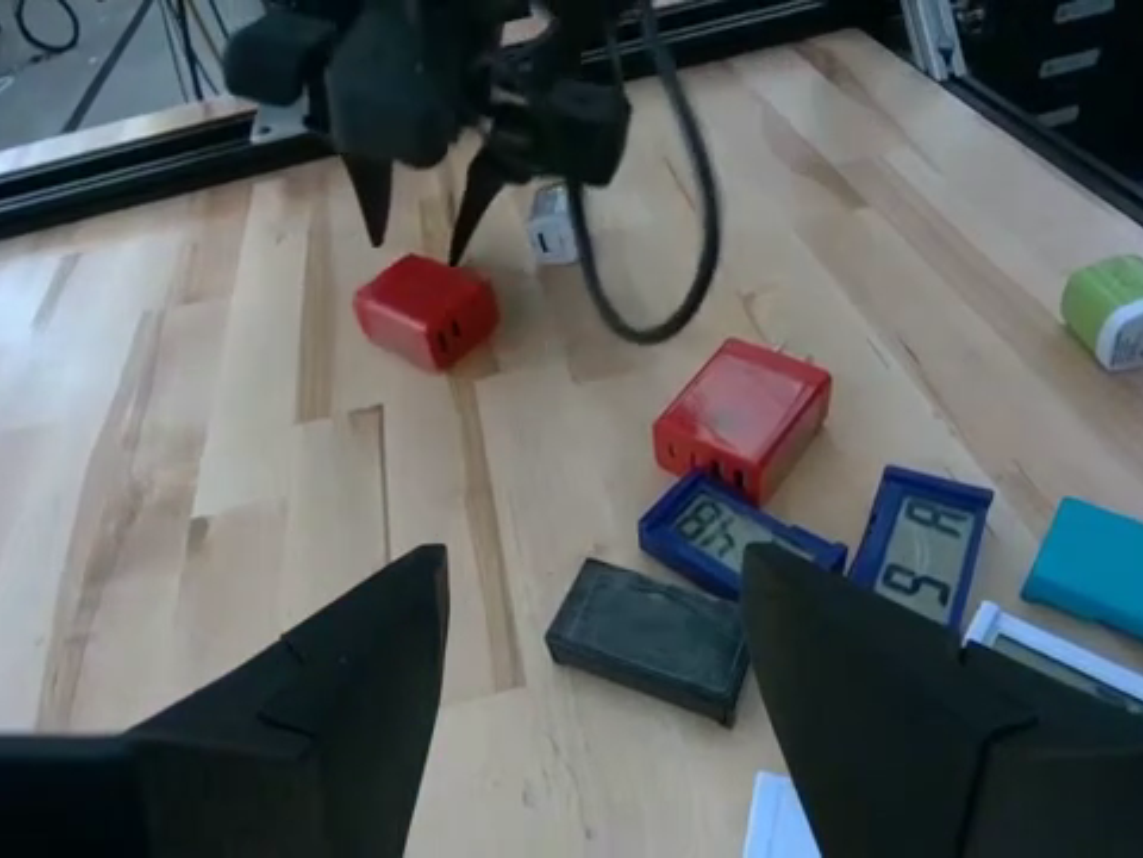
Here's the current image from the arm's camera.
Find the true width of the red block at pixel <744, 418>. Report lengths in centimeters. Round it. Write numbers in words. Five centimetres.
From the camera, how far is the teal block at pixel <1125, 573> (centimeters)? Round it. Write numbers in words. Twenty-three centimetres.
